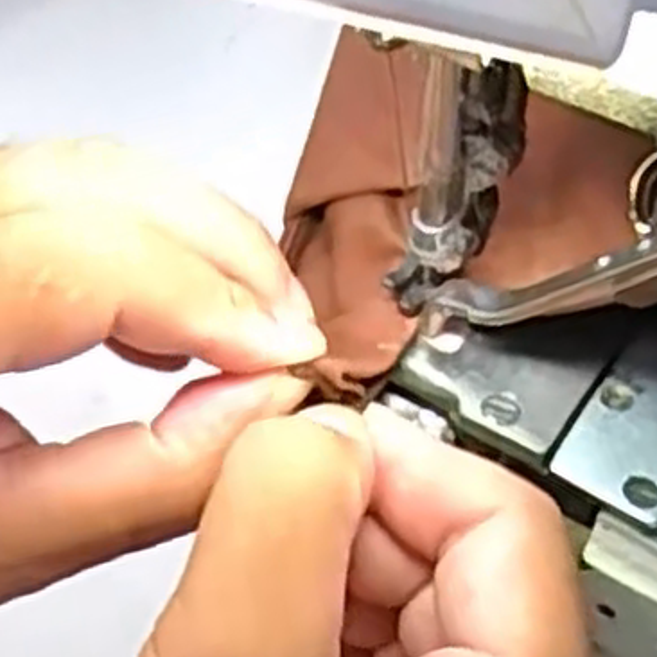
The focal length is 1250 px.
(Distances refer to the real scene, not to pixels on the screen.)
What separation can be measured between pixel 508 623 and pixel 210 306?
69 mm

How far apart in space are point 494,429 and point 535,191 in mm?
51

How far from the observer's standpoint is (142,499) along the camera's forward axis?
0.696ft

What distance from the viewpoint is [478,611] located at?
19.9 centimetres

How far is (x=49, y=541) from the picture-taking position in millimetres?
212

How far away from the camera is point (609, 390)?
23.4 cm

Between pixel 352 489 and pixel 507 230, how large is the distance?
7.5 centimetres

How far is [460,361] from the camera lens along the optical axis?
23.6 centimetres

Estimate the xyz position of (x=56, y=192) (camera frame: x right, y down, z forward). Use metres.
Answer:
(-0.044, -0.022, 0.198)

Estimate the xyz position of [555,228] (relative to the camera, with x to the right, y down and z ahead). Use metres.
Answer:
(0.043, -0.019, 0.242)

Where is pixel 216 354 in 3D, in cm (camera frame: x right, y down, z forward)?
(-1.9, 0.4, 21.2)

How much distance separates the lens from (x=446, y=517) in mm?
214

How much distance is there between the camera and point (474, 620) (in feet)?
0.65

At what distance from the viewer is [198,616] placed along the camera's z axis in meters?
0.18

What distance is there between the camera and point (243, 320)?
0.21 meters
